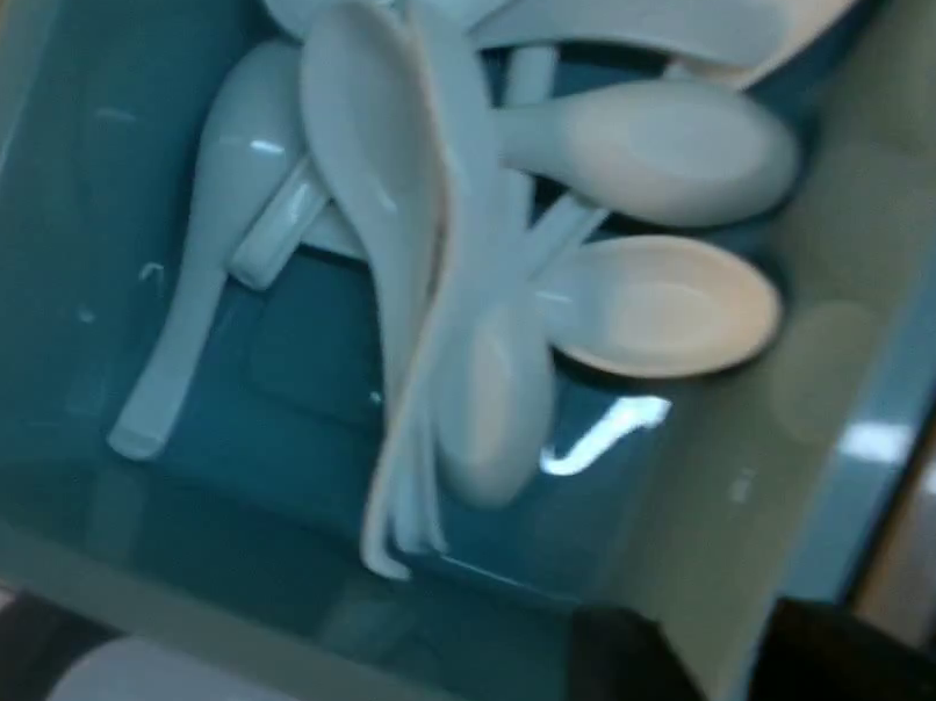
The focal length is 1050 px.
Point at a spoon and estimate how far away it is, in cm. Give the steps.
Location: (254, 108)
Opposite edges: (126, 457), (291, 45)
Span in pixels = sqrt((291 - 126)^2 + (457 - 45)^2) = 444 px
True span: about 13.3 cm
Depth = focal length * true span / span in pixels = 1050 * 13.3 / 444 = 31.5 cm
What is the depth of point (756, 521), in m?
0.250
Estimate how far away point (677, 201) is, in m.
0.289
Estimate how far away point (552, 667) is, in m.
0.267
